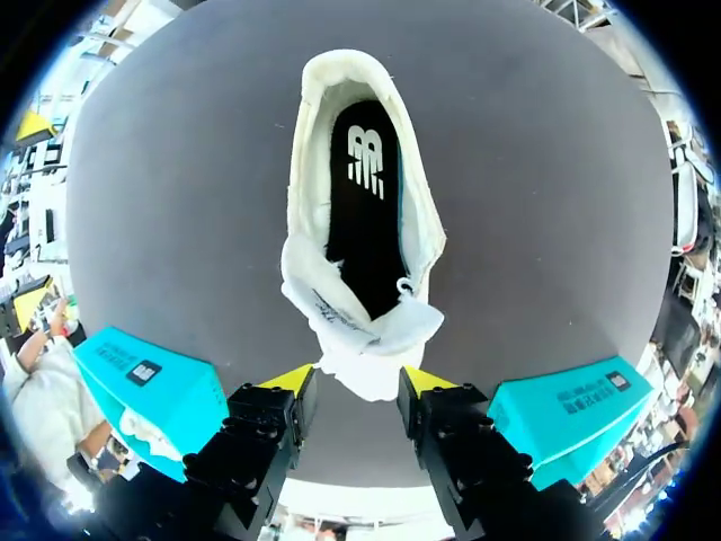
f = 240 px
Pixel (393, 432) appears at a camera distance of 297 mm.
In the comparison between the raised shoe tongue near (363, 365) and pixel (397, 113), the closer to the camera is pixel (397, 113).
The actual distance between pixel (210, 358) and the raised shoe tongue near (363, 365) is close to 246 mm.
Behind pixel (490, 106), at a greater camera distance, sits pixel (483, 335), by 70 mm.
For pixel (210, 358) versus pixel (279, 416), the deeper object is pixel (210, 358).
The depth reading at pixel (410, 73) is 173 mm.
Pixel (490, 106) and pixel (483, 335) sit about 257 mm from each other.
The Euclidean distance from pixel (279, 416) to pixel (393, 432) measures 305 mm.
